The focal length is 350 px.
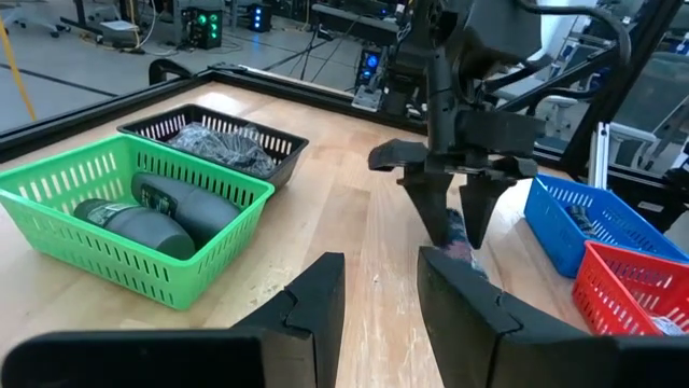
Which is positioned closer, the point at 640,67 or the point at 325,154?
the point at 325,154

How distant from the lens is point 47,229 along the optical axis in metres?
0.220

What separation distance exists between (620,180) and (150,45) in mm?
4161

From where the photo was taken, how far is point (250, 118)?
554 millimetres

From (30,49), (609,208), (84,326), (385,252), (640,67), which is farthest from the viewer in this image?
(30,49)

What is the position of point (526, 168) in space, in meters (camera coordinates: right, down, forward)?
(0.184, -0.030, 0.356)

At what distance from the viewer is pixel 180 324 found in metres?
0.225

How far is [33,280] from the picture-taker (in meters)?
0.229

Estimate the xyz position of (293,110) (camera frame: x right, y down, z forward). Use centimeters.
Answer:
(-9.8, -15.8, 63.2)

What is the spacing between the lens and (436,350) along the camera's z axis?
89 millimetres

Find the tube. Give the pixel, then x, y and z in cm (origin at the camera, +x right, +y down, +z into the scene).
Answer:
[461, 233], at (11.5, 3.6, 35.2)

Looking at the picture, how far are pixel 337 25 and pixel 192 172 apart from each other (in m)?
1.085

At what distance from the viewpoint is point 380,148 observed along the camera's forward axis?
32.1 centimetres

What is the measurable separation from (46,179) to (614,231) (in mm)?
565

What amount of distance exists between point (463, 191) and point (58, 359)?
383 mm

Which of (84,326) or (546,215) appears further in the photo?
(546,215)

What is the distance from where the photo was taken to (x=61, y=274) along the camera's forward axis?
0.777 ft

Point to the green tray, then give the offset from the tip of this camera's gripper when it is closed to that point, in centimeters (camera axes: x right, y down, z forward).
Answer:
(65,184), offset (-22.0, -2.9, 14.7)

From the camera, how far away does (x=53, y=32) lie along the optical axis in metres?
3.347
